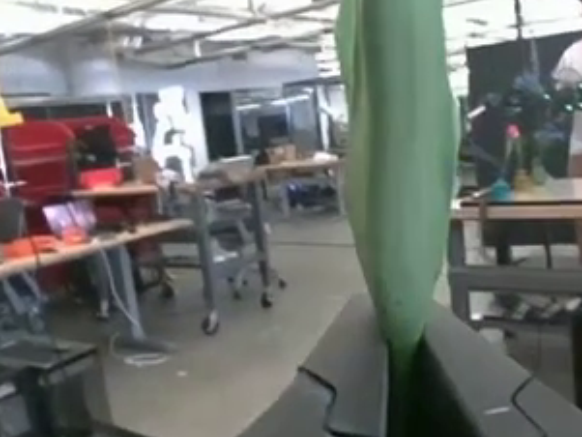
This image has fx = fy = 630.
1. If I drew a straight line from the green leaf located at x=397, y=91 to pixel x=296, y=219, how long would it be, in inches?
260.0in.
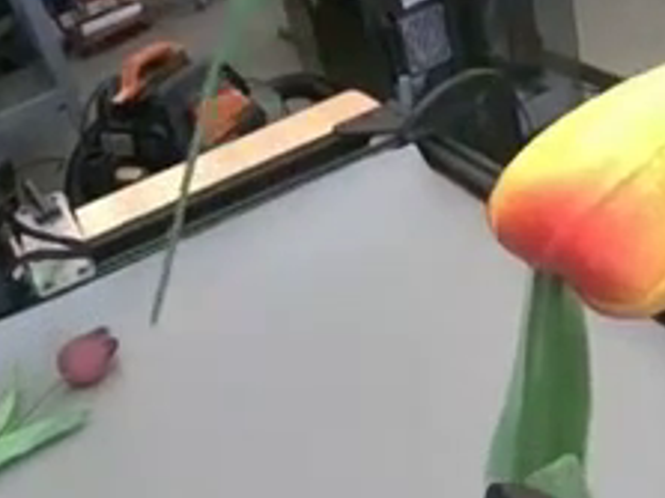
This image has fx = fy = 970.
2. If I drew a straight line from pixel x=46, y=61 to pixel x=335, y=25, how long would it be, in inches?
38.4in.
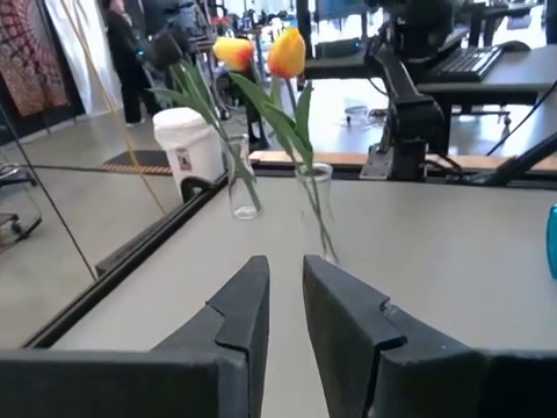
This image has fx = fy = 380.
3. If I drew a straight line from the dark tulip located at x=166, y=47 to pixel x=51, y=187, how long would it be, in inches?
129.7in.
